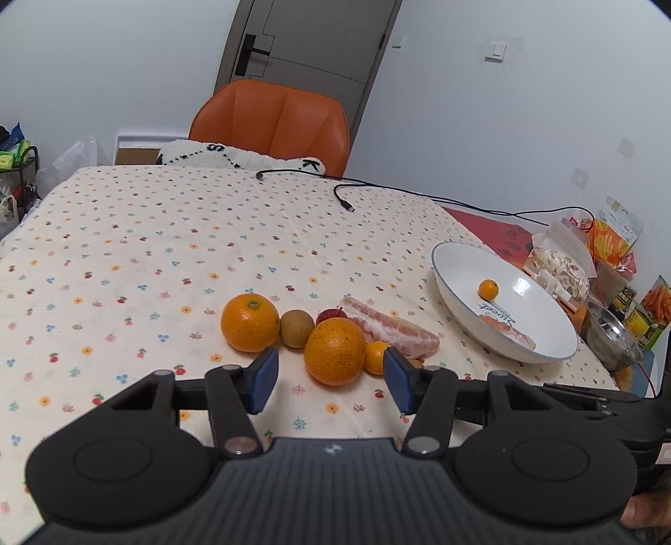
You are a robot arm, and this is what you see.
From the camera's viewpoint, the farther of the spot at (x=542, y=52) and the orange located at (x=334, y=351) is the spot at (x=542, y=52).
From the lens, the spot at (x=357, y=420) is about 17.9 centimetres away.
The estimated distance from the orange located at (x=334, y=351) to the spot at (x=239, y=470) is 12.6 centimetres.
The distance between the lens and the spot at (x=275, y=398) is 17.5 centimetres.
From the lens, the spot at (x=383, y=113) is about 154.3 centimetres away.
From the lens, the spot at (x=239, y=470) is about 5.1 centimetres away.
